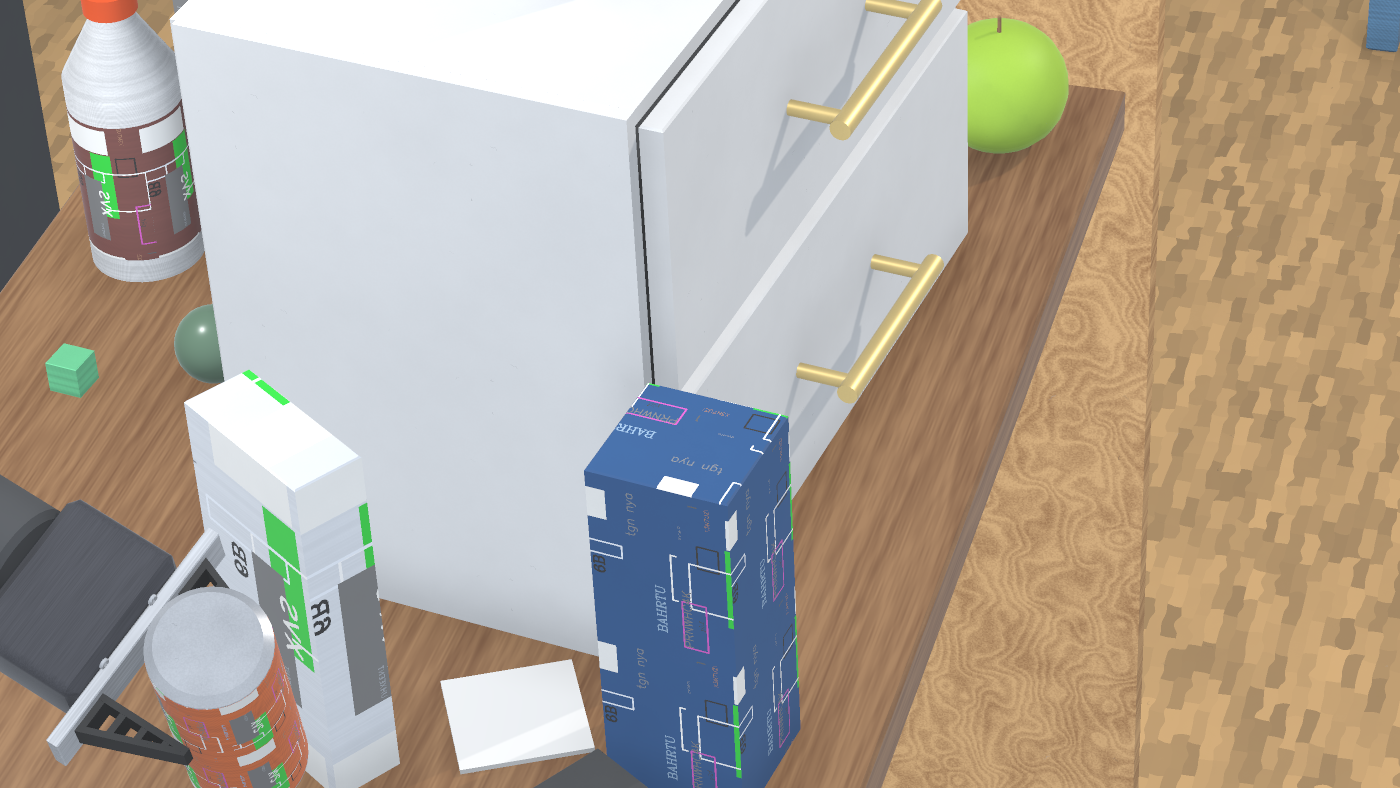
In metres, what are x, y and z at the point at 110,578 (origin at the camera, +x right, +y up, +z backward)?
(-0.247, -0.077, -1.620)

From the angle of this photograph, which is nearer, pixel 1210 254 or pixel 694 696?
pixel 694 696

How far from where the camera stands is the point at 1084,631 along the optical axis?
8.530 ft

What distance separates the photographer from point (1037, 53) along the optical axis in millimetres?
2184

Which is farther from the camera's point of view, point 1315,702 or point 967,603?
point 1315,702

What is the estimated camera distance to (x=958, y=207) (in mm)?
2120

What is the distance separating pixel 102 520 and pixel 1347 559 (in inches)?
72.24

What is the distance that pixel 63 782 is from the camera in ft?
6.037

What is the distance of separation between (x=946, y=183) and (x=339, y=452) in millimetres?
489

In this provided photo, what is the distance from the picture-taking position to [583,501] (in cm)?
183.5

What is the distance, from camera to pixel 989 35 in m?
2.189

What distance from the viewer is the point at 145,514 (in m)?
1.998

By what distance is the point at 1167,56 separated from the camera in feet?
12.821

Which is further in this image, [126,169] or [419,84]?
[126,169]

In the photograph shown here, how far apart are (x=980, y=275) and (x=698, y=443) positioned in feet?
1.482

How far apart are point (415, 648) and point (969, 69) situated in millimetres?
507

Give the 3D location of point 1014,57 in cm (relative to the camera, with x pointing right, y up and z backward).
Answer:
(17.8, 19.0, -217.8)
